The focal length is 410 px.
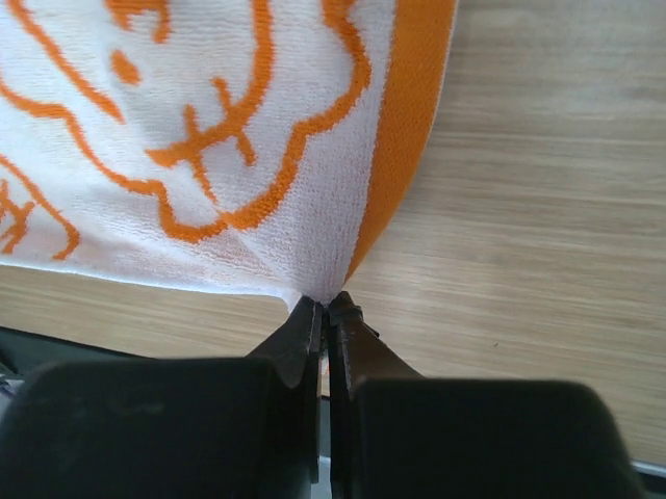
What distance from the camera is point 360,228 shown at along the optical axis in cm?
15.3

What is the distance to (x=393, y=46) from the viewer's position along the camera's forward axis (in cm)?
11.6

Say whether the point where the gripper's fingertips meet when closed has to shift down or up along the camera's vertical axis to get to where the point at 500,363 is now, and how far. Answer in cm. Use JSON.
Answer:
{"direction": "down", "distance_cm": 4.2}

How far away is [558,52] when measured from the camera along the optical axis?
0.356 ft

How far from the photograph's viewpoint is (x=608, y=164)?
0.126 meters

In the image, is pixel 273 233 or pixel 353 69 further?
pixel 273 233

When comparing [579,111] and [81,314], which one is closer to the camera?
[579,111]

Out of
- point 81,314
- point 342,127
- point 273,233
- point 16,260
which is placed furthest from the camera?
point 81,314

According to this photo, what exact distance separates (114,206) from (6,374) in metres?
0.395

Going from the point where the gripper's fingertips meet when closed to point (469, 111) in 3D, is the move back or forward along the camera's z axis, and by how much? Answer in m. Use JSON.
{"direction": "back", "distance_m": 0.024}

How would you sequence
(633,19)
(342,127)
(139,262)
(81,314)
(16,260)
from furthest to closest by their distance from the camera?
(81,314) > (16,260) > (139,262) > (342,127) > (633,19)

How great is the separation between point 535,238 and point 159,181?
153mm

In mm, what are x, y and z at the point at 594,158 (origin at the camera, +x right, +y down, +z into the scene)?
(81, -28, 126)

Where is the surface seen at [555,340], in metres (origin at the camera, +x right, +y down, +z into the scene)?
(0.103, 0.043, 0.188)

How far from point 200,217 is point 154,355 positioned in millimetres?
194

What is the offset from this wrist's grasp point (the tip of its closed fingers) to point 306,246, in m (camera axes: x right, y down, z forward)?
(-0.008, -0.019, 0.005)

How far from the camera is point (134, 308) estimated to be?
0.897ft

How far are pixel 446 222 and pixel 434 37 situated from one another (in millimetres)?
68

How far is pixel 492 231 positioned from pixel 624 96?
0.195 feet

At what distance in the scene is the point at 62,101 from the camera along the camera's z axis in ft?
0.522

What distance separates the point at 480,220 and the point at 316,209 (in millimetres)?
61

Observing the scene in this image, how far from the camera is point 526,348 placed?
0.649 feet

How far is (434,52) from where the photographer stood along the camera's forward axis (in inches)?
4.50

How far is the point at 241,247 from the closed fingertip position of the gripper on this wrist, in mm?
49

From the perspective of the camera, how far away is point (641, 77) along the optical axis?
0.353ft

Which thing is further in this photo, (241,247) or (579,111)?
(241,247)

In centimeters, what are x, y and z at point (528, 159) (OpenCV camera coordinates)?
(6.3, -2.9, 13.2)
